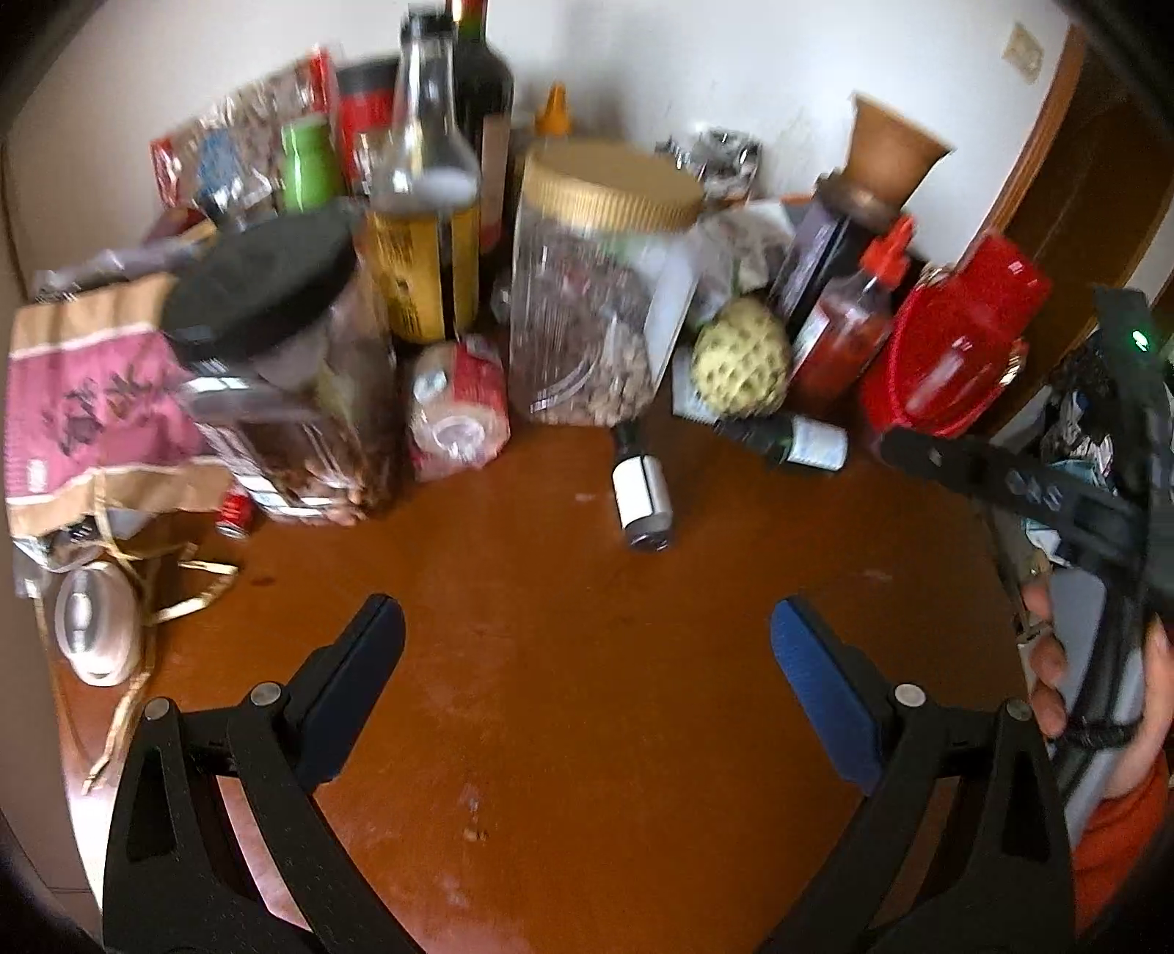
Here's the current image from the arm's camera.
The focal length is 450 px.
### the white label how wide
0.027 m

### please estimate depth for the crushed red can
0.194 m

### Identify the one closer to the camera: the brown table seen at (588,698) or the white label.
the brown table

